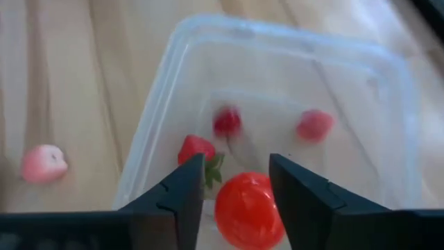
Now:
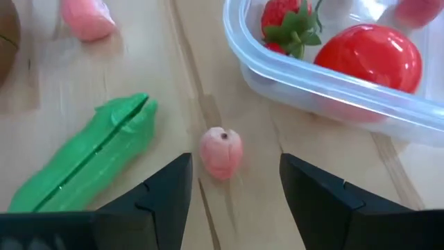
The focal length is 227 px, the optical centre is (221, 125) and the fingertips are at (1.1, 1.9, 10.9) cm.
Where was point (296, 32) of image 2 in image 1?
[204, 167]
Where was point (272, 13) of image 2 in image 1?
[188, 150]
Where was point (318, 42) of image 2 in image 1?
[219, 179]
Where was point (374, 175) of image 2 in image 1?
out of view
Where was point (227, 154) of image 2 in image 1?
out of view
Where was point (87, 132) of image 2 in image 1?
out of view
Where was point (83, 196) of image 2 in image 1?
out of view
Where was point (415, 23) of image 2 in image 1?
[312, 142]
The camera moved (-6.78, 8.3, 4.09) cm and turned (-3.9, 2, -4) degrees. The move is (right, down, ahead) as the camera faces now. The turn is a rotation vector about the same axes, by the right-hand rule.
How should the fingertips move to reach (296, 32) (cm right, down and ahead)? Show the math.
Match in image 1: (204, 167)
Lens distortion: small
Corrected for the turn = (204, 167) rotated by (3.9, -2, 4) degrees = (194, 150)
Disparity in y = 150 - 32 = 118 px
Pixels from centre = 150 - 125 = 25 px
Depth = (focal length × move down - pixels from centre × move ahead) / disparity = (227 × 8.3 - 25 × 4.09) / 118 = (1884.1 - 102.25) / 118 = 1781.85 / 118 = 15.1 cm
Right of the camera = (x - centre x) × depth / focal length = (296 - 221) × 15.1 / 227 = 5.0 cm
Down from the camera = (y - centre y) × depth / focal length = (32 - 125) × 15.1 / 227 = -6.2 cm
Offset = (right, down, depth) - fingertips = (5.0, -6.2, 15.1) - (1.1, 1.9, 10.9) = (3.9, -8.1, 4.2) cm
Is that point where the fingertips would close? no
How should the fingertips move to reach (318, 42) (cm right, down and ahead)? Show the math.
Match in image 1: (219, 179)
Lens distortion: small
Corrected for the turn = (219, 179) rotated by (3.9, -2, 4) degrees = (208, 162)
Disparity in y = 162 - 42 = 120 px
Pixels from centre = 162 - 125 = 37 px
Depth = (focal length × move down - pixels from centre × move ahead) / disparity = (227 × 8.3 - 37 × 4.09) / 120 = (1884.1 - 151.33) / 120 = 1732.77 / 120 = 14.4 cm
Right of the camera = (x - centre x) × depth / focal length = (318 - 221) × 14.4 / 227 = 6.2 cm
Down from the camera = (y - centre y) × depth / focal length = (42 - 125) × 14.4 / 227 = -5.3 cm
Offset = (right, down, depth) - fingertips = (6.2, -5.3, 14.4) - (1.1, 1.9, 10.9) = (5.1, -7.2, 3.5) cm
Is that point where the fingertips would close? no
